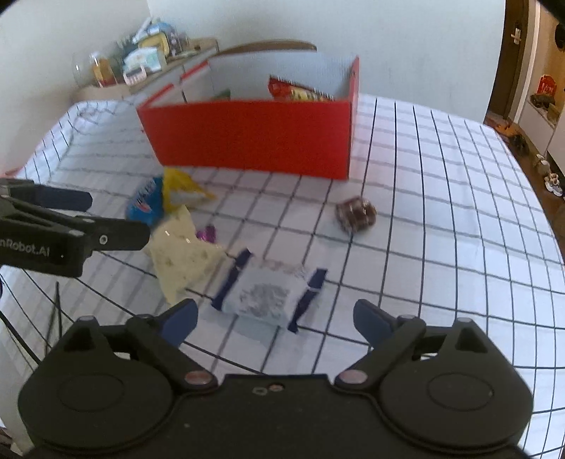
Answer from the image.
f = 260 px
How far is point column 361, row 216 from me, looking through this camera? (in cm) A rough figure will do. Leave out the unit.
24
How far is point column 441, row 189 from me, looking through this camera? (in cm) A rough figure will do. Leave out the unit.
28
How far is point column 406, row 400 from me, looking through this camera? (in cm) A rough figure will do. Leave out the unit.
4
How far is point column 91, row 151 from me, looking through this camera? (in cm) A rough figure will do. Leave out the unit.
47
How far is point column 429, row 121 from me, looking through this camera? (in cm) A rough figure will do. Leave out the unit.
39
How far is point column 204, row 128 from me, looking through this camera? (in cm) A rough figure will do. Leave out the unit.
29
